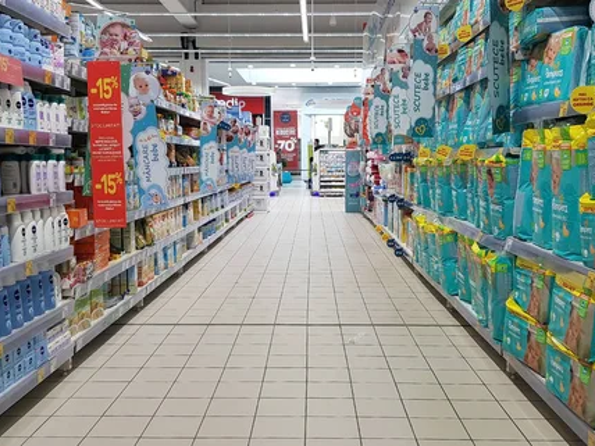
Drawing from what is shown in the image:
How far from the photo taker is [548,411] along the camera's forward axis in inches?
134

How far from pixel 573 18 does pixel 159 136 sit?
3.66 metres

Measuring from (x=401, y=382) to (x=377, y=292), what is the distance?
2.70 metres

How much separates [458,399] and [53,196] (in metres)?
2.58

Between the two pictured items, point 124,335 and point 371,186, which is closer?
point 124,335

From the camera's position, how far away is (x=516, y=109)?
3.80 m

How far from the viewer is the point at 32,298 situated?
3.60 m

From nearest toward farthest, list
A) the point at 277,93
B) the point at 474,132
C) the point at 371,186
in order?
1. the point at 474,132
2. the point at 371,186
3. the point at 277,93

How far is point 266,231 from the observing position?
40.1 feet

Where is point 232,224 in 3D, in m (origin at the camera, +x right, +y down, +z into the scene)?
(-1.25, 0.03, 12.49)

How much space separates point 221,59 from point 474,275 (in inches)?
759

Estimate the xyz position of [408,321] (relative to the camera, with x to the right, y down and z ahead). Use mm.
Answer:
(932, 832, 5366)

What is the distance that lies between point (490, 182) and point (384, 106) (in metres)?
5.24

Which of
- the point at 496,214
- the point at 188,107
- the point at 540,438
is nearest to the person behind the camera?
the point at 540,438

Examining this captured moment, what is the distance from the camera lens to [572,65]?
10.3 feet

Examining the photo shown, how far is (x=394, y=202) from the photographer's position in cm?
919

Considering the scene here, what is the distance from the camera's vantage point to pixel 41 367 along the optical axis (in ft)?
12.0

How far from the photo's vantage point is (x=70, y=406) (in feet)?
11.8

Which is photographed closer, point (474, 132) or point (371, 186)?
point (474, 132)

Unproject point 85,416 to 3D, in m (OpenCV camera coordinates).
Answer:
(-1.13, 1.03, 3.44)

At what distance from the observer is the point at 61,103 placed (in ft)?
13.1

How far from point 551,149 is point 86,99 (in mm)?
3112
